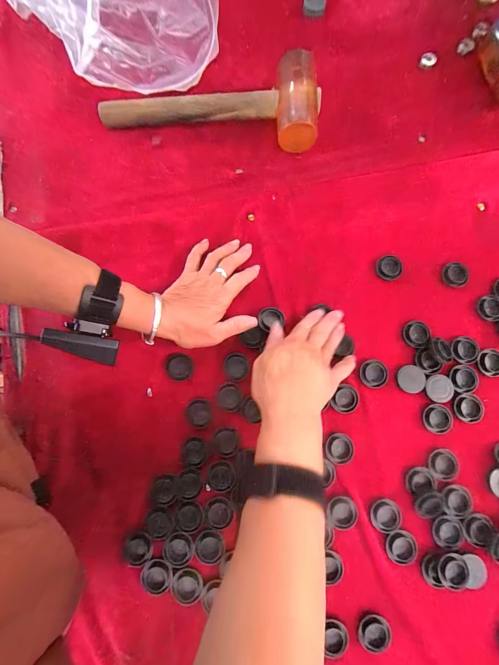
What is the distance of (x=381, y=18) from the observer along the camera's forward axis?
0.451 meters

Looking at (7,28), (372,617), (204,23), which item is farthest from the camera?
(7,28)

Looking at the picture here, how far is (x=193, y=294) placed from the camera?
1.056ft

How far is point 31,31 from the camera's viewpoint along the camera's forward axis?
0.448 m

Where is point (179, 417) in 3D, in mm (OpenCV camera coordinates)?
(-82, 101, 325)

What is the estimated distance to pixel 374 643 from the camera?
28.5 cm

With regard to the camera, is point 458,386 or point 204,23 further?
point 204,23

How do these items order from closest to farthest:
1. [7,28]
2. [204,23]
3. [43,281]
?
[43,281] → [204,23] → [7,28]

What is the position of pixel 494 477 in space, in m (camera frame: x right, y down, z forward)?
(0.276, 0.163, 0.309)

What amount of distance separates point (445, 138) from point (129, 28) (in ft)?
1.620

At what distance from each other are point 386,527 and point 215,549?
189mm

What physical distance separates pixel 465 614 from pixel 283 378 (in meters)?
0.317

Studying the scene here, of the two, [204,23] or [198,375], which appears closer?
[198,375]

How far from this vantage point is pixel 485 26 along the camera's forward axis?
0.414 m

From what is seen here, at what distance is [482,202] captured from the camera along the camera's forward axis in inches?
14.71

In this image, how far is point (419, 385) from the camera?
12.87 inches

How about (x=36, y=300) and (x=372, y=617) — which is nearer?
(x=36, y=300)

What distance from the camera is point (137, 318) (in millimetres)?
291

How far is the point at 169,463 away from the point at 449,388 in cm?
33.9

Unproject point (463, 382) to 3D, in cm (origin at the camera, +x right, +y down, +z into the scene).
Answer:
(25.6, 5.9, 32.8)

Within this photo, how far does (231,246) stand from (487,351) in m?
0.339

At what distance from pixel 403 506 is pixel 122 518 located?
31.3 centimetres

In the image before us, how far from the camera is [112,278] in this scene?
0.280 m
